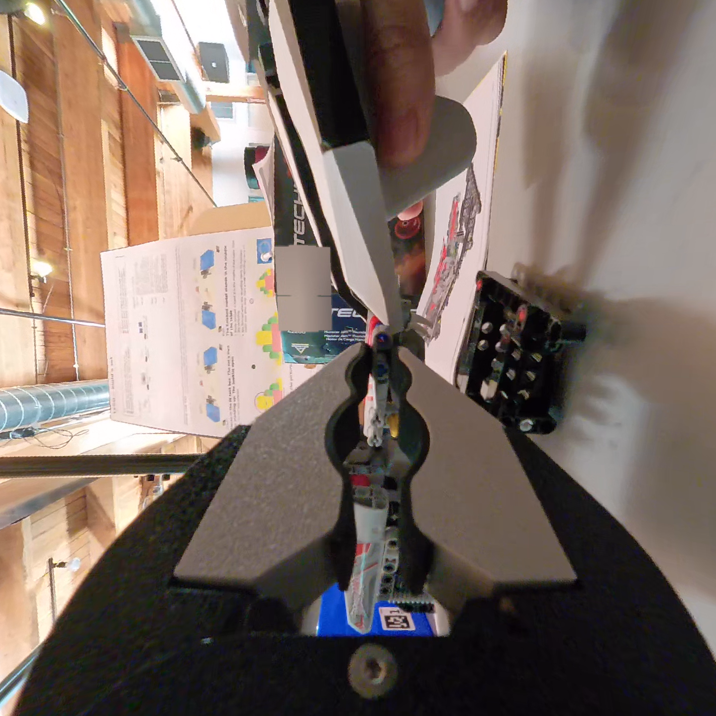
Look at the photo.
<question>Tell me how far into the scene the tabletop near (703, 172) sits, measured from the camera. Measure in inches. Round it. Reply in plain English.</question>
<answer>The distance from the camera to the tabletop near (703, 172) is 4 inches.</answer>
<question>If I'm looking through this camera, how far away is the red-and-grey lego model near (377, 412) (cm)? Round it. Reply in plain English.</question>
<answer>The distance from the camera to the red-and-grey lego model near (377, 412) is 15 centimetres.</answer>
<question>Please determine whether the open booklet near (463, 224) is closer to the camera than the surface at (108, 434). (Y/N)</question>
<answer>Y</answer>
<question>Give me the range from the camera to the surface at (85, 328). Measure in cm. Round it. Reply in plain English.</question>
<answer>The surface at (85, 328) has a depth from the camera of 430 centimetres.</answer>
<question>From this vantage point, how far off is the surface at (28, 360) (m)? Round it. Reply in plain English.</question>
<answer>The surface at (28, 360) appears at a camera distance of 3.14 metres.</answer>
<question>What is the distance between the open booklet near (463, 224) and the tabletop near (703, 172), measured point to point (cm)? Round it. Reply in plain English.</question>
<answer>Straight-line distance, the open booklet near (463, 224) to the tabletop near (703, 172): 18 centimetres.</answer>
